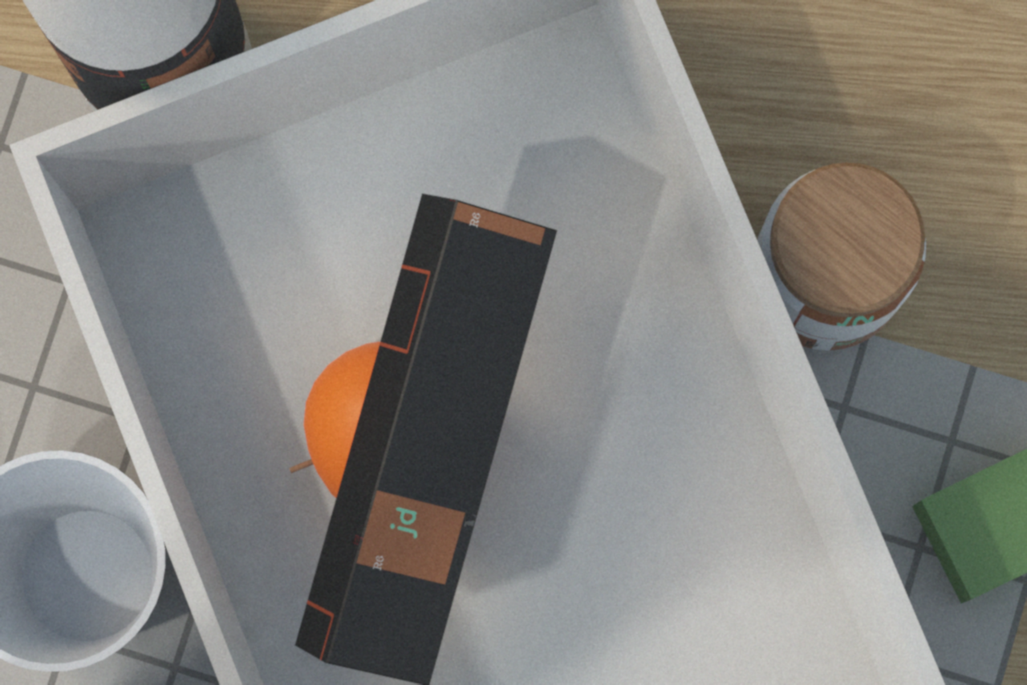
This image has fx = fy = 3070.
Q1. how far away is the box at (425, 439) from the jar at (843, 253)
I need it in feet.
A1. 0.6

Q2. What distance separates point (403, 104) from the camera? I need it in feet.
A2. 4.4

Q3. How far does the box at (425, 439) lie from the point of view of this shot? I need it in feet.
A3. 4.0

Q4. Any idea how far point (468, 371) is from the cup at (73, 561)? I need it in feet.
A4. 0.7

Q5. Camera-to-cup at (73, 561) range? I need it in feet.
A5. 4.3

Q6. Are the camera and the jar at (843, 253) separated by more than 7 feet?
A6. no

